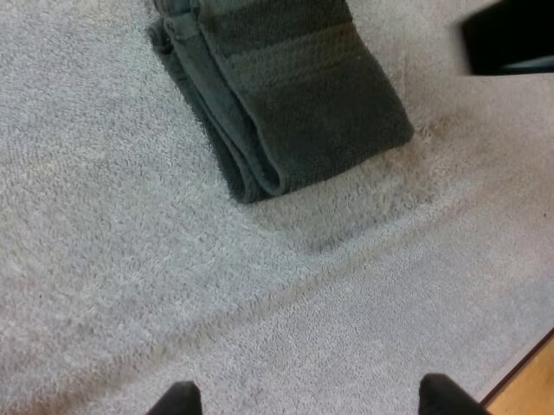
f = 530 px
Q: pixel column 513, row 197 further from lens than pixel column 154, row 175
A: Yes.
Q: Estimate the distance between the camera and pixel column 281, row 34. Give it in metres.
A: Around 0.328 meters.
Q: what is distance of pixel column 4, row 303 to the camera
Give it in metres.
A: Around 0.235 meters.
Q: Range to pixel column 171, row 92? Give it in metres.
A: Around 0.308 meters.
Q: What is the direct line distance between pixel column 422, row 270 and pixel column 281, row 34? Give it in metres.
A: Around 0.185 meters.
